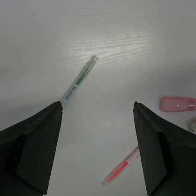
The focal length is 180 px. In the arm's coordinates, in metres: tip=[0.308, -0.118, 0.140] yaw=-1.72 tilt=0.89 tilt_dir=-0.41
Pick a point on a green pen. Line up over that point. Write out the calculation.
Green pen: pixel (79, 79)
Going straight down, the gripper lands at: (74, 94)
Offset right in the image ~ 0.008 m
Offset up in the image ~ 0.021 m
Image right, in the arm's axes = (cos(yaw), sin(yaw)) = (cos(-1.72), sin(-1.72)) = (-0.149, -0.989)
Image up, in the arm's axes = (-sin(yaw), cos(yaw)) = (0.989, -0.149)
Move = offset right * image right + offset up * image up = 0.008 * (-0.149, -0.989) + 0.021 * (0.989, -0.149) = (0.020, -0.011) m
Target = tip + move = (0.308, -0.118) + (0.020, -0.011) = (0.328, -0.129) m
Length of the move = sqrt(0.020**2 + (-0.011)**2) = 0.023 m
Already lined up (within 0.02 m)? 0.023 >= 0.02, so no
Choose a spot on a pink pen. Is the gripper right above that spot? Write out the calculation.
Pink pen: pixel (121, 166)
Going straight down, the gripper lands at: (74, 94)
Offset right in the image ~ 0.080 m
Offset up in the image ~ -0.127 m
Image right, in the arm's axes = (cos(yaw), sin(yaw)) = (cos(-1.72), sin(-1.72)) = (-0.149, -0.989)
Image up, in the arm's axes = (-sin(yaw), cos(yaw)) = (0.989, -0.149)
Move = offset right * image right + offset up * image up = 0.080 * (-0.149, -0.989) + (-0.127) * (0.989, -0.149) = (-0.138, -0.060) m
Target = tip + move = (0.308, -0.118) + (-0.138, -0.060) = (0.170, -0.178) m
Length of the move = sqrt((-0.138)**2 + (-0.060)**2) = 0.150 m
Lined up (within 0.02 m)? 0.150 >= 0.02, so no
